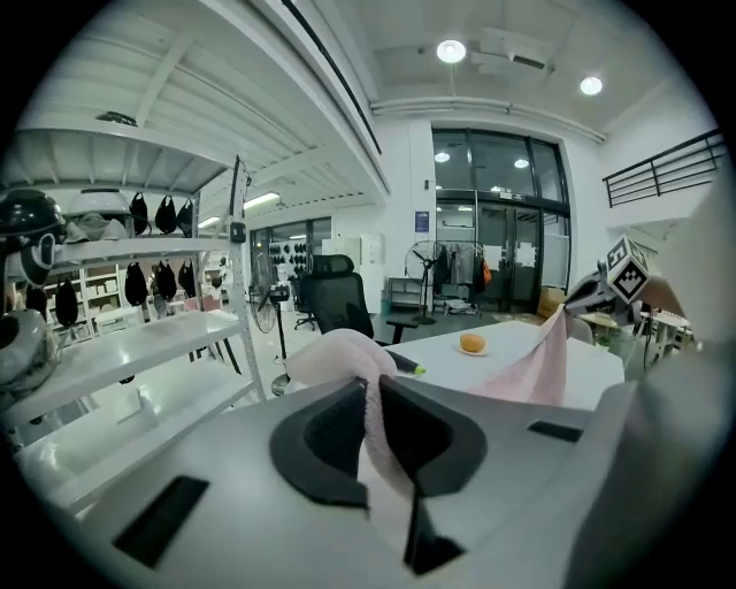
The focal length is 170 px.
Prompt: Camera-wise, the point at (268, 157) or the point at (497, 230), which is closer?
Response: The point at (268, 157).

Prompt: Which sits in front relative to the camera, the point at (518, 336) or the point at (286, 337)?
Response: The point at (518, 336).

Prompt: What is the distance between the point at (415, 230) and the point at (286, 337), measured point to point?
Response: Roughly 3.27 meters.

Prompt: Report the depth value at the point at (337, 322).
Response: Roughly 1.13 meters.

Prompt: What depth does the camera see the point at (415, 230) at?
Response: Roughly 3.44 meters.

Prompt: What distance is the point at (332, 249) from the camera at?
Response: Roughly 3.63 meters.

